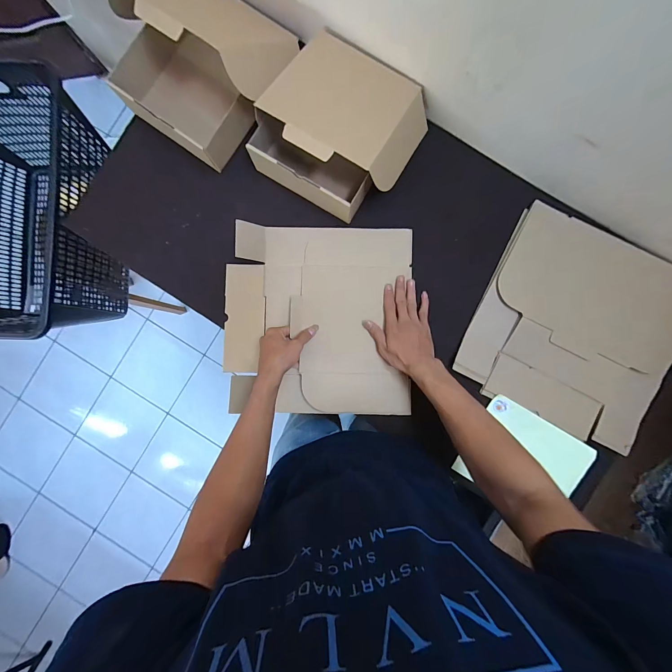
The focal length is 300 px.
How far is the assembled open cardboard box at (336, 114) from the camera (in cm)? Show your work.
Endpoints: (266, 89), (403, 170)
Actual size ≈ 27.1 cm
Apparent size = sqrt((403 - 266)^2 + (170 - 89)^2) = 159 px
Distance from the camera = focal length * actual size / apparent size = 300 * 27.1 / 159 = 51.1 cm
